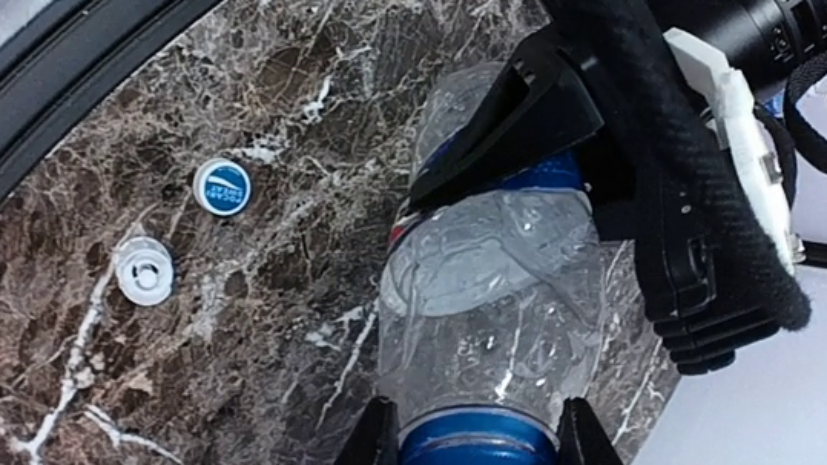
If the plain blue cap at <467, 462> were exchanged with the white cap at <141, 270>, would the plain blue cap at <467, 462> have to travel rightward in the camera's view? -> no
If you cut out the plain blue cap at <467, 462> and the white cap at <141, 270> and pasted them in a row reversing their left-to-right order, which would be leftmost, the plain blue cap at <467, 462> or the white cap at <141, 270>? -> the plain blue cap
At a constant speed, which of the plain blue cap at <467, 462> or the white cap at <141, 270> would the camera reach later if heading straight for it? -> the white cap
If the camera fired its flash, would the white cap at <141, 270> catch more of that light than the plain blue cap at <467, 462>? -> no
